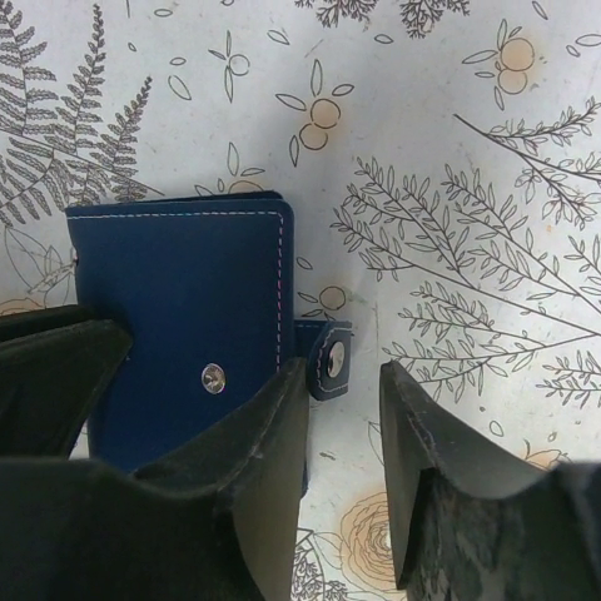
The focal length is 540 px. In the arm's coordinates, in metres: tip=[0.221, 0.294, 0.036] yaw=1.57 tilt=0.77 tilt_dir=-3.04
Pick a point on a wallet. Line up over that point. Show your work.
Wallet: at (183, 262)
Going straight down, the gripper lands at: (352, 354)
Error right in the picture ≈ -0.048 m
Error up in the picture ≈ 0.031 m
Picture right, in the arm's axes = (cos(yaw), sin(yaw)) = (cos(1.57), sin(1.57)) = (0.001, 1.000)
Picture up, in the arm's axes = (-sin(yaw), cos(yaw)) = (-1.000, 0.001)
Move = error right × picture right + error up × picture up = -0.048 × (0.001, 1.000) + 0.031 × (-1.000, 0.001) = (-0.031, -0.048) m
Target = tip + move = (0.221, 0.294) + (-0.031, -0.048) = (0.190, 0.246) m
Length of the move = √((-0.031)² + (-0.048)²) = 0.057 m
Lined up to begin with (within 0.02 m)? 0.057 ≥ 0.02, so no
